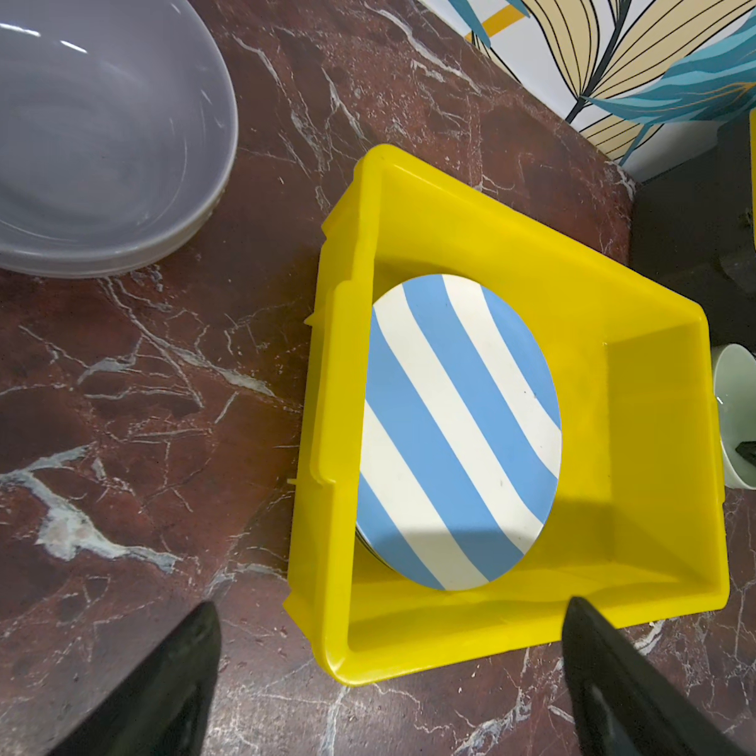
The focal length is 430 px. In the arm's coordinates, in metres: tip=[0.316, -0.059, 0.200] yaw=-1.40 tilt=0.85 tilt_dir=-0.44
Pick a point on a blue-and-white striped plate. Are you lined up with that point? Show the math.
Blue-and-white striped plate: at (461, 418)
Where the gripper would land if lowered vertically: (213, 527)
Error right in the picture: about 0.153 m
Error up in the picture: about 0.064 m
Picture right, in the arm's axes = (cos(yaw), sin(yaw)) = (cos(-1.40), sin(-1.40)) = (0.170, -0.985)
Picture up, in the arm's axes = (-sin(yaw), cos(yaw)) = (0.985, 0.170)
Move = error right * picture right + error up * picture up = 0.153 * (0.170, -0.985) + 0.064 * (0.985, 0.170) = (0.089, -0.140) m
New position = tip + move = (0.316, -0.059) + (0.089, -0.140) = (0.405, -0.199) m
Distance to move = sqrt(0.089^2 + (-0.140)^2) = 0.166 m
Lined up (within 0.02 m)? 0.166 >= 0.02, so no
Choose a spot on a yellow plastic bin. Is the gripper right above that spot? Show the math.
Yellow plastic bin: at (629, 547)
Where the gripper would land if lowered vertically: (213, 527)
Error right in the picture: about 0.377 m
Error up in the picture: about -0.041 m
Picture right, in the arm's axes = (cos(yaw), sin(yaw)) = (cos(-1.40), sin(-1.40)) = (0.170, -0.985)
Picture up, in the arm's axes = (-sin(yaw), cos(yaw)) = (0.985, 0.170)
Move = error right * picture right + error up * picture up = 0.377 * (0.170, -0.985) + (-0.041) * (0.985, 0.170) = (0.024, -0.378) m
New position = tip + move = (0.316, -0.059) + (0.024, -0.378) = (0.340, -0.437) m
Distance to move = sqrt(0.024^2 + (-0.378)^2) = 0.379 m
Lined up (within 0.02 m)? 0.379 >= 0.02, so no
